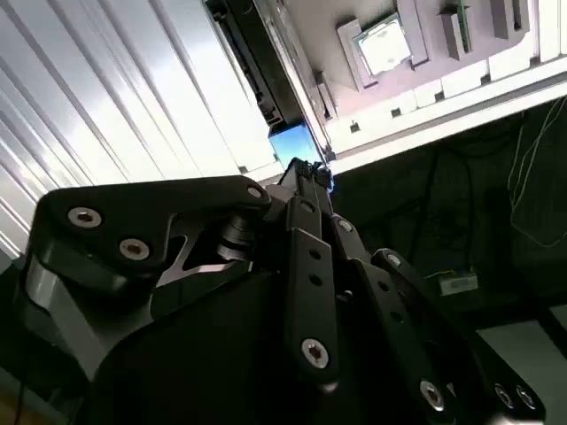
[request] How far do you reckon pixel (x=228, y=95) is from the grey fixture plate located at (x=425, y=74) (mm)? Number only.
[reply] 175
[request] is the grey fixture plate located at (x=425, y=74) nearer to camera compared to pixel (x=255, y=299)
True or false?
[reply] false
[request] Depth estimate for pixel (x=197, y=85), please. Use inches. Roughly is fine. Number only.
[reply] 13
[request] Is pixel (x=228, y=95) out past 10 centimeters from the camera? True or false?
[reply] true
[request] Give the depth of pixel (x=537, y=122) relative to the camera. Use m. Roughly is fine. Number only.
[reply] 1.10
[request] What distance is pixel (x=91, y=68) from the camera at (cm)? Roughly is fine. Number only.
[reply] 32
